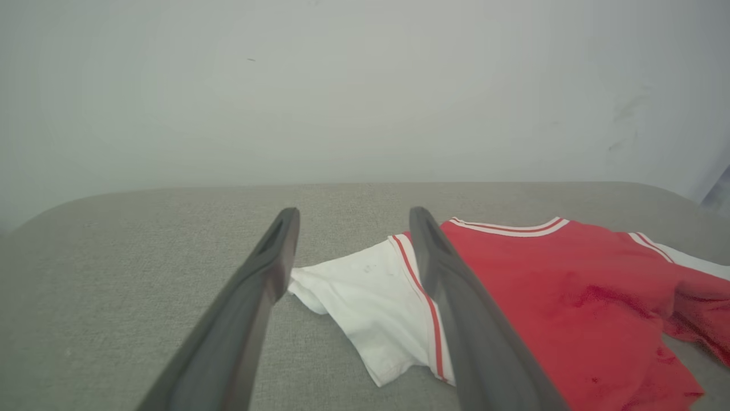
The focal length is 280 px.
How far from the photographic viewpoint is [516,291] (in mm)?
213

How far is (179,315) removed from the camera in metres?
0.216

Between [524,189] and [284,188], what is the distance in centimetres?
38.1

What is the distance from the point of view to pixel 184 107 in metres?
0.484

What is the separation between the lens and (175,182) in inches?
21.48

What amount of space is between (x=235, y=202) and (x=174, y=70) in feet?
0.899

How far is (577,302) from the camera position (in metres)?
0.201

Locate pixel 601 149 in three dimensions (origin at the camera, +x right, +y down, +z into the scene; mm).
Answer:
(592, -118, 674)

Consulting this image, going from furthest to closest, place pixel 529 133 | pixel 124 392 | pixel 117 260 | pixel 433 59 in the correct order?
pixel 529 133, pixel 433 59, pixel 117 260, pixel 124 392

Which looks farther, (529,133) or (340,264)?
(529,133)

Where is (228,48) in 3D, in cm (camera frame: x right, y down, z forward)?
(-22.2, -24.5, 45.1)

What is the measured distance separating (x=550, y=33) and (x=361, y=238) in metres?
0.551

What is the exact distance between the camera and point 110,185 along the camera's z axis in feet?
1.735

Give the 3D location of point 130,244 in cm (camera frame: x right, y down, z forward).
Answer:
(-24.4, 5.0, 28.5)

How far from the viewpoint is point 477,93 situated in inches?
21.86

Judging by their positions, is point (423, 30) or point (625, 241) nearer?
point (625, 241)

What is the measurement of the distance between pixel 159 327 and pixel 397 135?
0.483 metres

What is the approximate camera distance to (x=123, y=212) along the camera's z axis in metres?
0.339

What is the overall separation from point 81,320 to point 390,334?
242mm

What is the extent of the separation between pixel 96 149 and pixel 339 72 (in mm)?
467

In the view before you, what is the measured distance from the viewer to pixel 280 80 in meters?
0.488

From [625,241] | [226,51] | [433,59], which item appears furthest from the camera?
[433,59]

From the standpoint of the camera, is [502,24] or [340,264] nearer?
[340,264]
